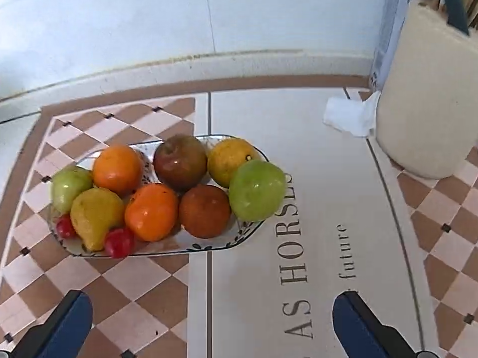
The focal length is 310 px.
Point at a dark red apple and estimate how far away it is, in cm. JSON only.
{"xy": [180, 161], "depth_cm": 33.0}
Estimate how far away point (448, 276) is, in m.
0.279
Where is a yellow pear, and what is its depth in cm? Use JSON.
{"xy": [96, 215], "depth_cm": 30.4}
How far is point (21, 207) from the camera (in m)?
0.402
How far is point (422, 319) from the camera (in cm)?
26.2
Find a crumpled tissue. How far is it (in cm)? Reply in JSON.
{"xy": [351, 115], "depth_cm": 40.6}
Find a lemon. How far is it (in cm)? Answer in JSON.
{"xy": [231, 160], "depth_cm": 32.2}
